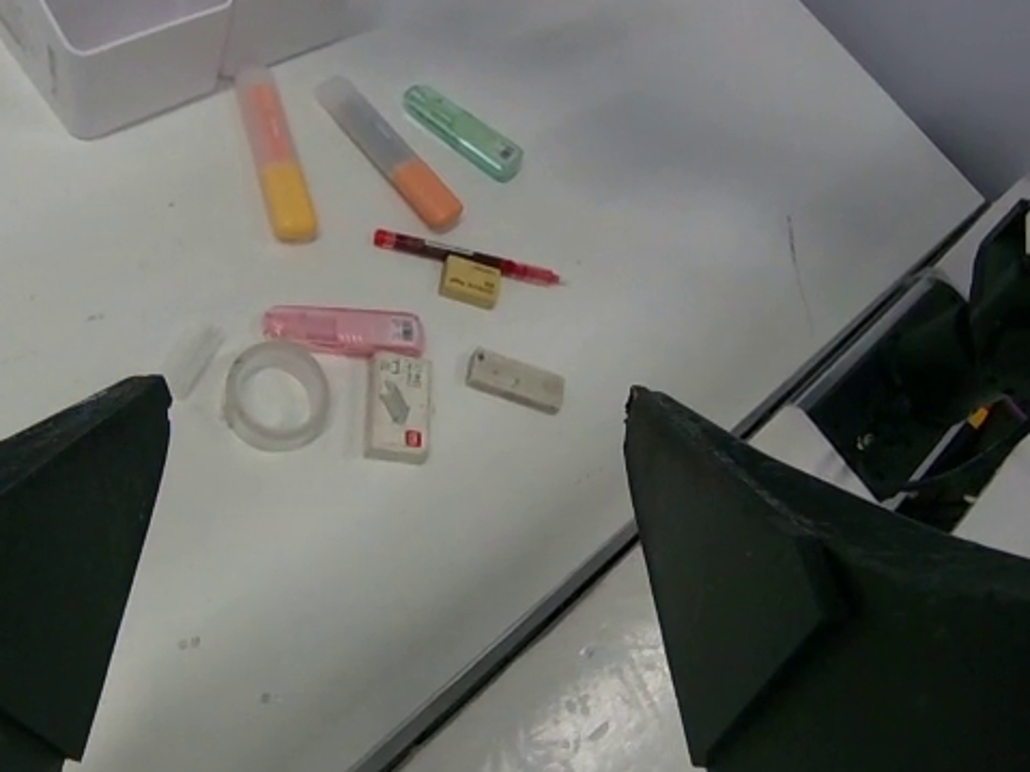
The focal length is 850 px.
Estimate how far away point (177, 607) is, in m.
0.366
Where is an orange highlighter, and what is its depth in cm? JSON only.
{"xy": [289, 205], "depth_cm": 45.8}
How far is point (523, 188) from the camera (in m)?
0.540
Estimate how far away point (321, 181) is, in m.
0.492
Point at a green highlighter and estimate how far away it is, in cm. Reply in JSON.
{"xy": [428, 106], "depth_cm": 53.3}
